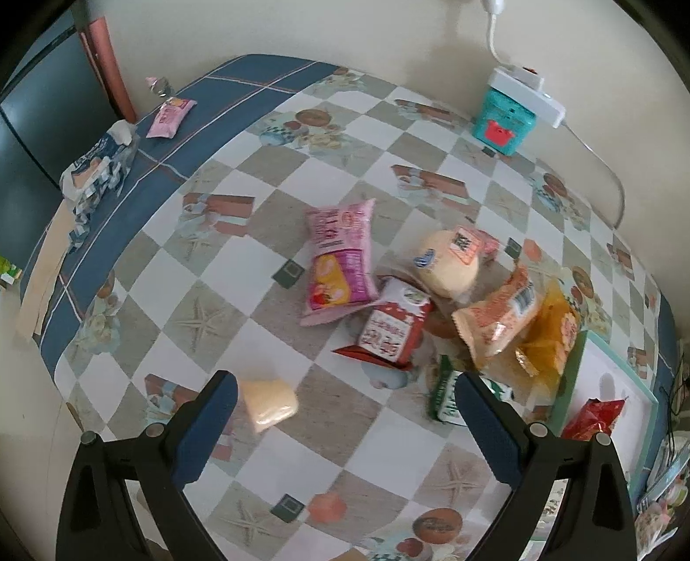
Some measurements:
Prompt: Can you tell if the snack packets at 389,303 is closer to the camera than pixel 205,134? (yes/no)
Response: Yes

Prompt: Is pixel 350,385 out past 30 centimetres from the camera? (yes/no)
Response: No

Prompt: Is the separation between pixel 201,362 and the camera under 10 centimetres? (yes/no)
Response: No

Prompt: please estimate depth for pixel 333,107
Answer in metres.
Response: 0.334 metres

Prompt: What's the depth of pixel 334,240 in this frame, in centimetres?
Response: 20.4 centimetres

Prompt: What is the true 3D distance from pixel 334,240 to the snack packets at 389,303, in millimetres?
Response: 64 millimetres

